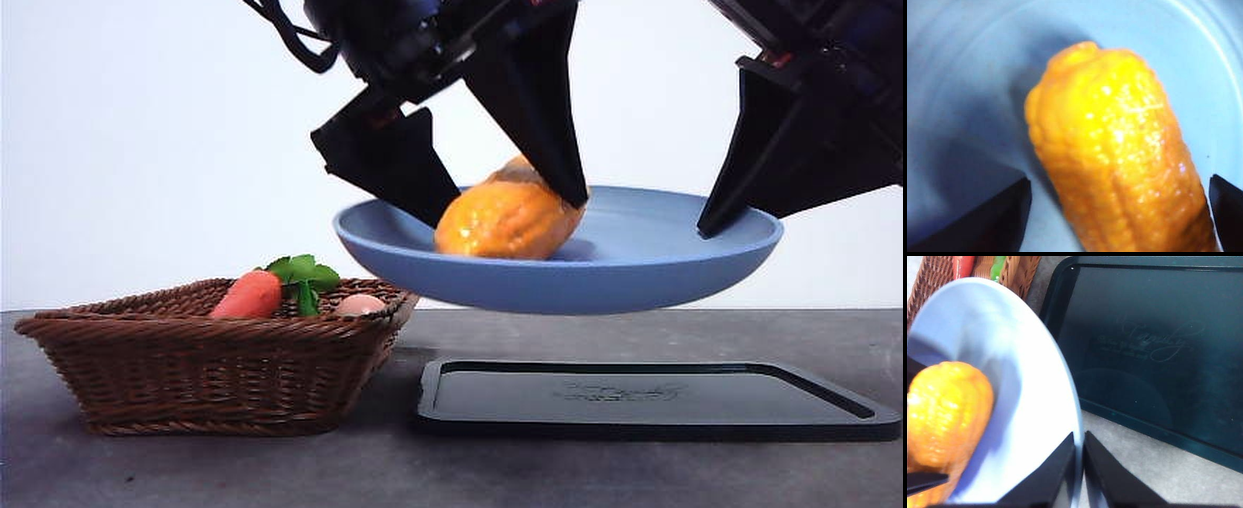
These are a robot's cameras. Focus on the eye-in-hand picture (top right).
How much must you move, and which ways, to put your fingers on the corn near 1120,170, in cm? left by 0.1 cm, up by 1.9 cm and back by 2.1 cm
